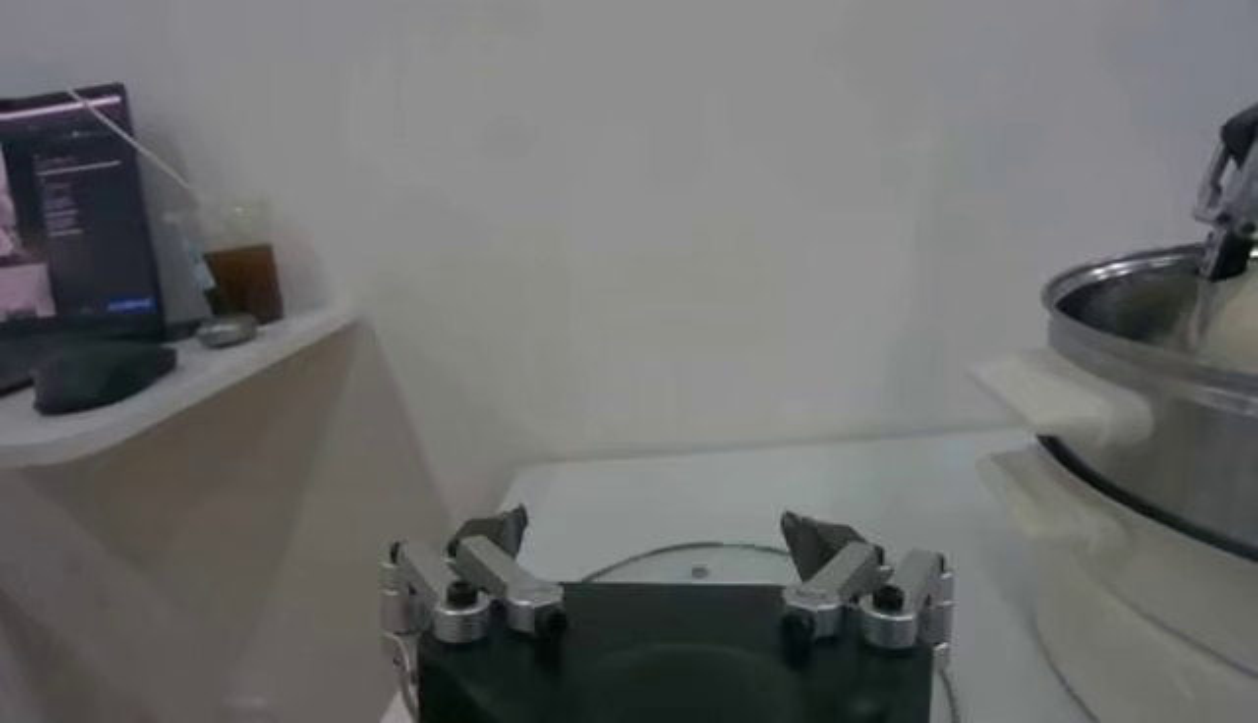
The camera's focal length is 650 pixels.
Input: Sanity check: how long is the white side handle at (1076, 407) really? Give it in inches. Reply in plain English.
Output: The span of the white side handle at (1076, 407) along its longest direction is 3.1 inches.
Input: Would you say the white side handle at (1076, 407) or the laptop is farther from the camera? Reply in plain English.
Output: Depth comparison of the white side handle at (1076, 407) and the laptop: the farther is the laptop.
